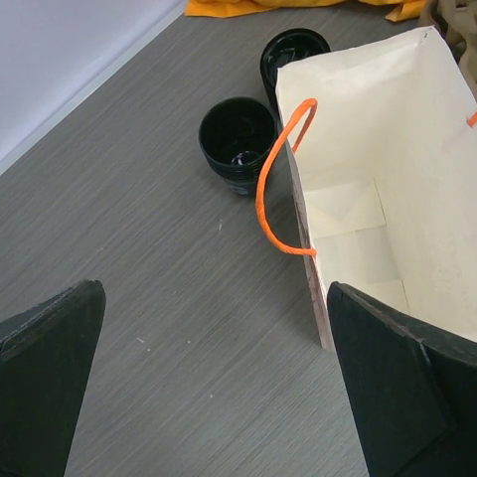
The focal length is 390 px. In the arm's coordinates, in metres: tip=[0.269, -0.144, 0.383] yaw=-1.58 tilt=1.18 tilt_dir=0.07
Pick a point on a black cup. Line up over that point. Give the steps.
Black cup: pixel (237, 134)
Spot straight below the gripper: (273, 338)
Gap right in the image ≈ -0.029 m
Gap up in the image ≈ 0.247 m
Image right, in the arm's axes = (cos(yaw), sin(yaw)) = (cos(-1.58), sin(-1.58)) = (-0.009, -1.000)
Image up, in the arm's axes = (-sin(yaw), cos(yaw)) = (1.000, -0.009)
Move = gap right × image right + gap up × image up = -0.029 × (-0.009, -1.000) + 0.247 × (1.000, -0.009) = (0.247, 0.027) m
New position = tip + move = (0.269, -0.144) + (0.247, 0.027) = (0.516, -0.117) m
Distance to move = √(0.247² + 0.027²) = 0.248 m
Already lined up (within 0.02 m)? 0.248 ≥ 0.02, so no
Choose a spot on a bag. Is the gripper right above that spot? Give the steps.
Bag: pixel (397, 204)
Spot straight below the gripper: (273, 338)
Gap right in the image ≈ 0.150 m
Gap up in the image ≈ 0.139 m
Image right, in the arm's axes = (cos(yaw), sin(yaw)) = (cos(-1.58), sin(-1.58)) = (-0.009, -1.000)
Image up, in the arm's axes = (-sin(yaw), cos(yaw)) = (1.000, -0.009)
Move = gap right × image right + gap up × image up = 0.150 × (-0.009, -1.000) + 0.139 × (1.000, -0.009) = (0.138, -0.151) m
New position = tip + move = (0.269, -0.144) + (0.138, -0.151) = (0.407, -0.295) m
Distance to move = √(0.138² + (-0.151)²) = 0.205 m
Lined up (within 0.02 m)? 0.205 ≥ 0.02, so no
